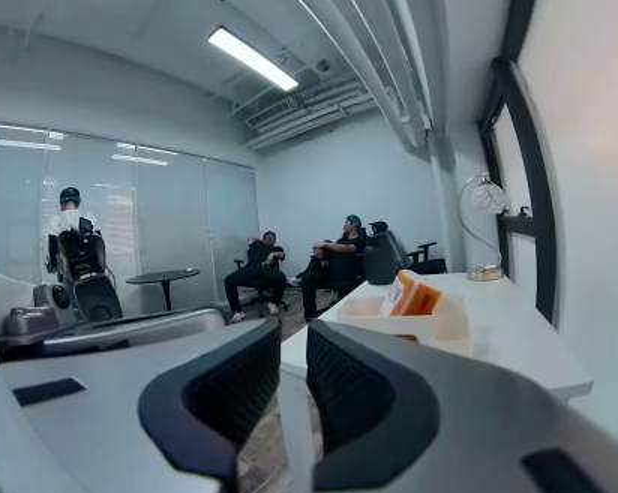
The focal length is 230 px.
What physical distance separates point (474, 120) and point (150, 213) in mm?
3699

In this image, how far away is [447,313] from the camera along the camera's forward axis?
1.222 feet

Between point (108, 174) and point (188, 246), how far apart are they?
1424 millimetres

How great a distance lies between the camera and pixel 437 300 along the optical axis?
38.2 cm

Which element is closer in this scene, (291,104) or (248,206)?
(291,104)

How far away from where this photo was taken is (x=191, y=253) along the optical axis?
300.9 cm

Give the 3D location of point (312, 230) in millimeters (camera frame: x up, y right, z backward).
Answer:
(269, 63, -3717)

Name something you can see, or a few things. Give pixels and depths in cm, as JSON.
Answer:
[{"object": "tissue pack", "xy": [417, 297], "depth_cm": 38.6}]

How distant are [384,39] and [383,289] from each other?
126.2 centimetres

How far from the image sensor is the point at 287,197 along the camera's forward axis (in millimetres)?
3906

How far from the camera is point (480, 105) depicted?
1.269m

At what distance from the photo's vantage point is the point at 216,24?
66.52 inches

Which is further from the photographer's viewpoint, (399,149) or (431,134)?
(399,149)

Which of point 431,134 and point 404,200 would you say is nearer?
point 431,134

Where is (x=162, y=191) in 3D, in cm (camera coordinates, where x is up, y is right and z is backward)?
(70.4, -197.8, -264.2)

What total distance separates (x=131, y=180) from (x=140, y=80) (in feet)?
4.982

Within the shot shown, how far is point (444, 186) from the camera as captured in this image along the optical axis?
2.387m

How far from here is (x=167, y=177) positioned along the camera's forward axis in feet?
8.796
